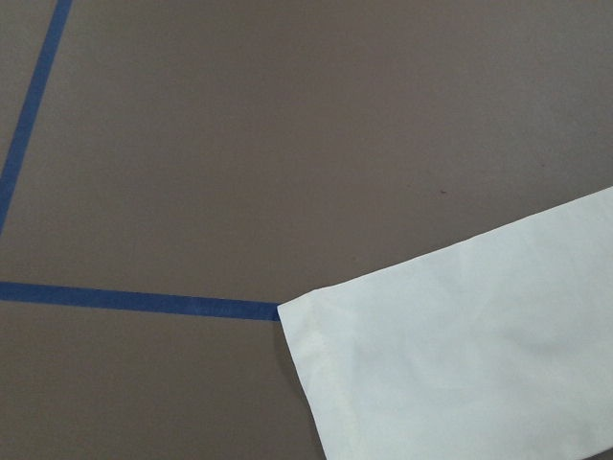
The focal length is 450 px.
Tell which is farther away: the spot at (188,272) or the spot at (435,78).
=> spot at (435,78)
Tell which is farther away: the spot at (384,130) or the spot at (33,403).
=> spot at (384,130)
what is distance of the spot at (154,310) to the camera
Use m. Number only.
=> 0.240
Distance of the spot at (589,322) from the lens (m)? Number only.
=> 0.247
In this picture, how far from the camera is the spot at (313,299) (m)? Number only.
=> 0.243
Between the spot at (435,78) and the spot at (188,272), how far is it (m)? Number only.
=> 0.201
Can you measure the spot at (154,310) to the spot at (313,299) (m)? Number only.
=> 0.086
